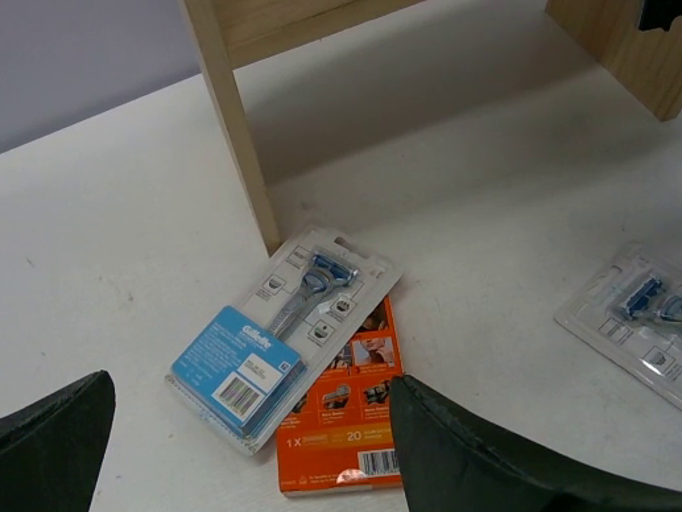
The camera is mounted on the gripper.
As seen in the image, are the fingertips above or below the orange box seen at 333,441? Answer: above
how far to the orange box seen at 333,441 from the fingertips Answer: 236mm
